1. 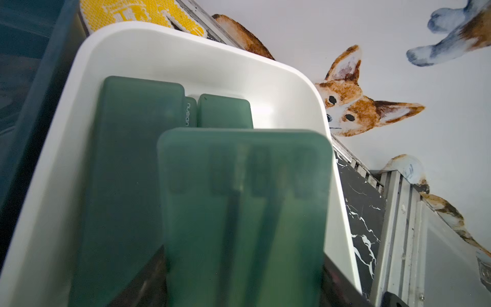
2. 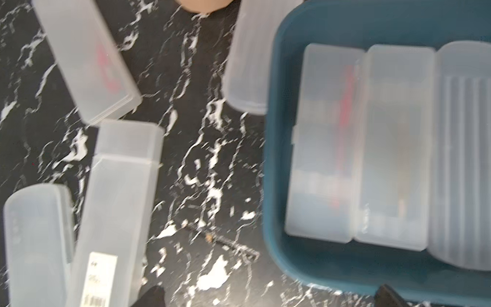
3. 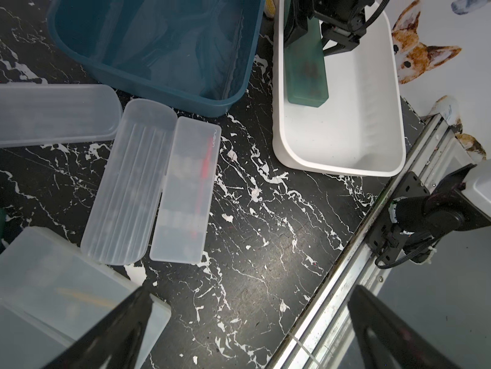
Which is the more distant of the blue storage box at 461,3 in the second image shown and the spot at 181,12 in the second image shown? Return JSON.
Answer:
{"answer": "spot at 181,12 in the second image shown"}
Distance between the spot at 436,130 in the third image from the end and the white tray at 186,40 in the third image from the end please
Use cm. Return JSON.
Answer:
{"answer_cm": 37.7}
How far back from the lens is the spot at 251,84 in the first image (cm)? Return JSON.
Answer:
{"answer_cm": 21.3}
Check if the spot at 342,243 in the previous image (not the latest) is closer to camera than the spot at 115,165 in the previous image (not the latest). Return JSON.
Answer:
{"answer": true}
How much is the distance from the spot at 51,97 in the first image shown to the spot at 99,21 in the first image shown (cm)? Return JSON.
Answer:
{"answer_cm": 13.8}
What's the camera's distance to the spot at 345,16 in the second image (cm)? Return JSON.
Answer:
{"answer_cm": 24.1}
